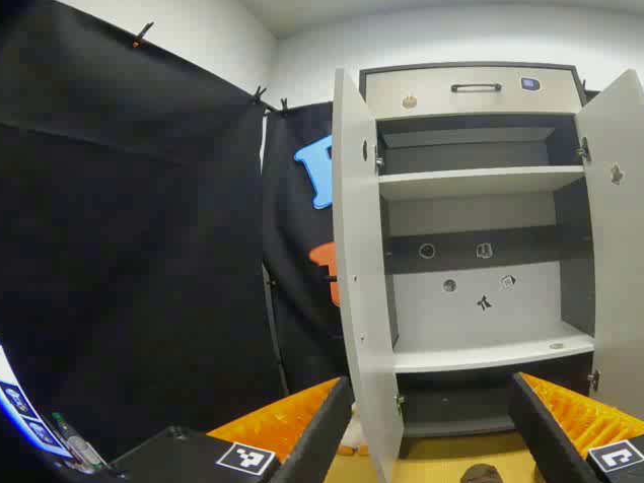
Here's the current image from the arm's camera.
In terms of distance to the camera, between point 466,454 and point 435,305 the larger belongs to point 435,305.
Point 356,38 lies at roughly 180.2 cm from the camera.
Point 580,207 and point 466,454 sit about 76.3 cm from each other.
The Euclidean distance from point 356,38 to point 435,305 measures 199.5 cm.
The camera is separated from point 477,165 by 85.5 cm.
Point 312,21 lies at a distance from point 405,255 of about 214.1 cm.
